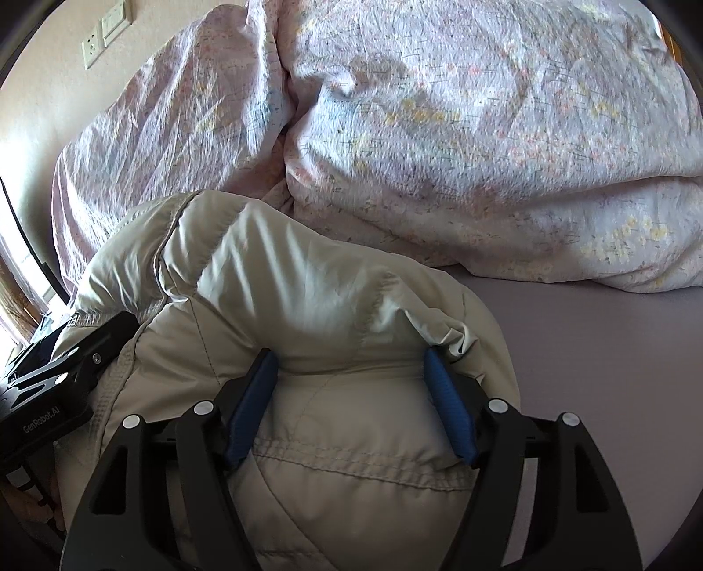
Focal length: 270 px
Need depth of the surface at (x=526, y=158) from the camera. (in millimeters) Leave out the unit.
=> 133
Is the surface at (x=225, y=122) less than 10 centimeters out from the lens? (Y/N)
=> N
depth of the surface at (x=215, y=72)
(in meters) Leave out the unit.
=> 0.163
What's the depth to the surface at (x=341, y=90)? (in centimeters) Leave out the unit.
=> 16.2
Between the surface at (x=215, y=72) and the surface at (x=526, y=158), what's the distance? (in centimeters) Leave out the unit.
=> 26.2
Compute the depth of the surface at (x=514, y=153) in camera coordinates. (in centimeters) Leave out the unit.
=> 13.6
